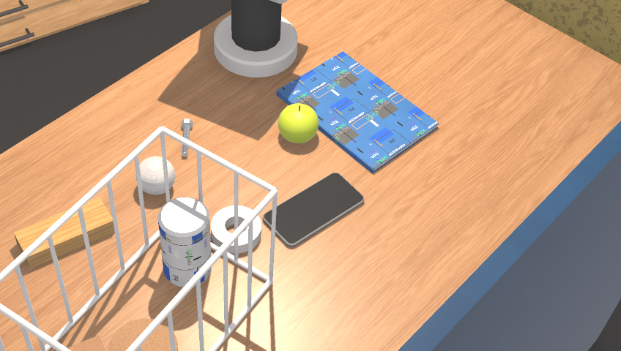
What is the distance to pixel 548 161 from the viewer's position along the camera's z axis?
1.44m

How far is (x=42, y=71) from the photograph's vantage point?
2548mm

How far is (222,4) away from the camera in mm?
2787

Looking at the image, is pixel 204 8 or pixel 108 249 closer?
pixel 108 249

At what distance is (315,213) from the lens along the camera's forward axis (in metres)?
1.33

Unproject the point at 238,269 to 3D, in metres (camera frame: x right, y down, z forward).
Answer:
(-0.100, 0.131, 1.269)

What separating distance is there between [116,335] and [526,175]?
0.67m

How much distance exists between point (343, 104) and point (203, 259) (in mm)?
402

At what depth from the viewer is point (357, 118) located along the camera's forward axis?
4.790 ft

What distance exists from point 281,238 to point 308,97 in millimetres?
286

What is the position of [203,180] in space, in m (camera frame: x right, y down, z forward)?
(-0.161, 0.007, 1.370)

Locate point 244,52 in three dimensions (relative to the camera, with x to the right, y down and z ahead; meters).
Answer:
(-0.109, -0.204, 1.509)

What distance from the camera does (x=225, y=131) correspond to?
1438mm

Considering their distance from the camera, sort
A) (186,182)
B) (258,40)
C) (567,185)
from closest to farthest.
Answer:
(567,185), (186,182), (258,40)

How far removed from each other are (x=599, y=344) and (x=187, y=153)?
117.0 cm

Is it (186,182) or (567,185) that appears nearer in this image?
(567,185)

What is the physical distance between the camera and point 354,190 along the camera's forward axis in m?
1.36

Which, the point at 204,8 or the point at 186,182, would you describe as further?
the point at 204,8

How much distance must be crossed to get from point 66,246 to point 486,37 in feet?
2.70

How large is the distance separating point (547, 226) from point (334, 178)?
0.58 m

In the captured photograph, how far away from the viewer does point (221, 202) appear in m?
1.34

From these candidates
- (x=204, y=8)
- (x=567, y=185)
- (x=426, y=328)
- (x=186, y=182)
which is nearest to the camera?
(x=426, y=328)

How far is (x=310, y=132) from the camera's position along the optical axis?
139.9cm
